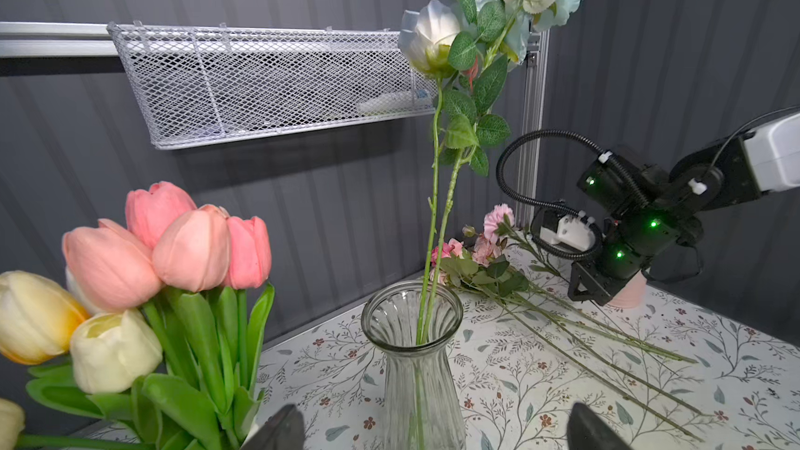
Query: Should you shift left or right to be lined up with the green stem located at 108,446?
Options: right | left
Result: left
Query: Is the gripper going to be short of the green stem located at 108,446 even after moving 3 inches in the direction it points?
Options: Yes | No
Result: No
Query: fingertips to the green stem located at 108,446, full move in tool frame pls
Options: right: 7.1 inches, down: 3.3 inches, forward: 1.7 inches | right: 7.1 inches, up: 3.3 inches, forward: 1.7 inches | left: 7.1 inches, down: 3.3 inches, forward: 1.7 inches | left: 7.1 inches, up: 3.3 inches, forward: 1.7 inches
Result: left: 7.1 inches, down: 3.3 inches, forward: 1.7 inches
